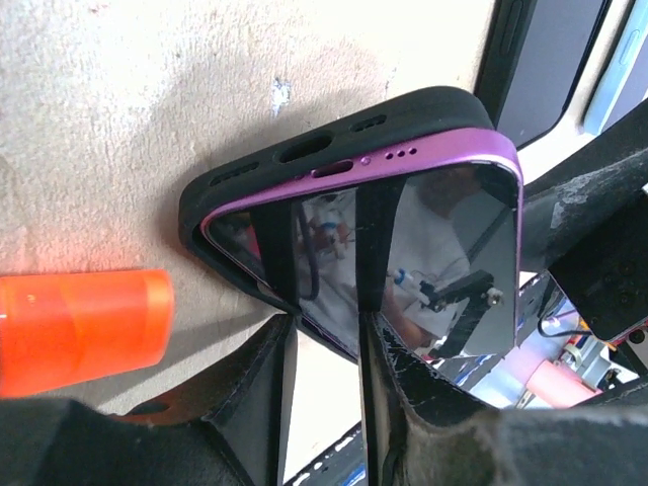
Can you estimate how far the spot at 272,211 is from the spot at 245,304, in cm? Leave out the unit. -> 5.2
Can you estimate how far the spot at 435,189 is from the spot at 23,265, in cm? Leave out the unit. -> 8.6
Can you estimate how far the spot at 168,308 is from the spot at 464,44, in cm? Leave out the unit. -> 12.6
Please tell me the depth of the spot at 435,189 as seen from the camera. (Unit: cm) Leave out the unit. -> 9.4
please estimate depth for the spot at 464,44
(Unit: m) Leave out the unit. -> 0.146
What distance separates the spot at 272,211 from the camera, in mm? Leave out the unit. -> 100
